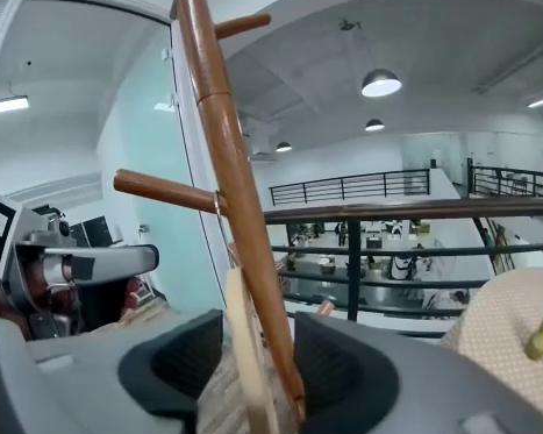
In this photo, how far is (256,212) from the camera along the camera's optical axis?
149 mm

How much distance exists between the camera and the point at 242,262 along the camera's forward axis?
156 millimetres

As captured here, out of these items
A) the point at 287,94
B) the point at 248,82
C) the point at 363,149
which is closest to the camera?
the point at 248,82

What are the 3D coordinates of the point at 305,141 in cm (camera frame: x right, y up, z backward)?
(127.3, 280.2, -626.0)

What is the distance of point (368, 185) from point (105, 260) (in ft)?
23.774

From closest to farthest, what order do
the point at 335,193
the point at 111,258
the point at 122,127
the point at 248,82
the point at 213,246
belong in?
the point at 111,258
the point at 213,246
the point at 122,127
the point at 248,82
the point at 335,193

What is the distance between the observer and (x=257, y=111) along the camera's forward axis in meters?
4.961

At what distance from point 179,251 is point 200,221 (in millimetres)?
414

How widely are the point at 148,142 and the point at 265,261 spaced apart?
143.4 cm

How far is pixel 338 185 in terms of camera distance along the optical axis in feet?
22.016

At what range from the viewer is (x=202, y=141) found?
93.1 cm

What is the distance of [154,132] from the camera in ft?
3.330

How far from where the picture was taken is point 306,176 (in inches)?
274.57

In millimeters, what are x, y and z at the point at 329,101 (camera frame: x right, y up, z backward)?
(1894, 3656, -4984)

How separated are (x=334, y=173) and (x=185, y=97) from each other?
653.7cm

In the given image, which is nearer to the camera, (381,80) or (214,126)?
(214,126)

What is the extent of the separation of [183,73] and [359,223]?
4.269 ft

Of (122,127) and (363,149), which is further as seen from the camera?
(363,149)

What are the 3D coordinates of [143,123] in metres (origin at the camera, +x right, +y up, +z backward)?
(-0.971, 0.736, -1.073)

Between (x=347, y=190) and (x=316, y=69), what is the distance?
4.405 m

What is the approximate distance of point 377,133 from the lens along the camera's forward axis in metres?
5.445

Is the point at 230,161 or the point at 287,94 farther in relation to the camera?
the point at 287,94

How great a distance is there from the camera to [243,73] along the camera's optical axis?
3.262m
